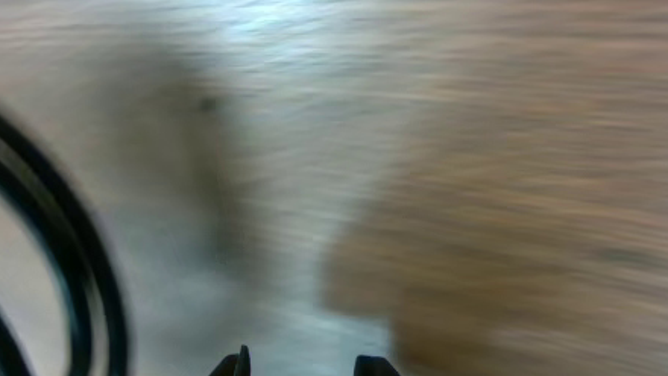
If you measured straight from point (x=489, y=179) to point (x=164, y=276) with a ruler, what would you get? In m, please.

0.085

Depth-wise, point (x=413, y=279) or point (x=554, y=50): which comes first?

point (x=554, y=50)

Verify: point (x=164, y=276) has smaller depth from the camera than point (x=489, y=179).

No.

Please tell me the depth of point (x=363, y=20) as seen from the camera. In m, please.

0.079

In three-dimensional space, how far apart are point (x=316, y=159) and point (x=413, y=279)? In m, please.

0.028

how far away is point (x=554, y=50) from point (x=363, y=20)
In m, please.

0.028

Let me know the depth of point (x=328, y=99). In m, please.

0.086

How far from the camera would you say point (x=316, y=159) is? In m, please.

0.091

